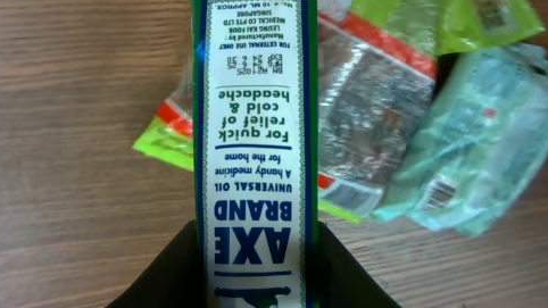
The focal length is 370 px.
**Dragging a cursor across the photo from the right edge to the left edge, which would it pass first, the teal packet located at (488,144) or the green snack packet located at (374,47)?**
the teal packet

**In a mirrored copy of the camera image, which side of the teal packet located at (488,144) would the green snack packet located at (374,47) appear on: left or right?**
right

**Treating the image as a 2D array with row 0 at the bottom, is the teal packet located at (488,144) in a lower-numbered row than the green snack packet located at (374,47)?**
yes

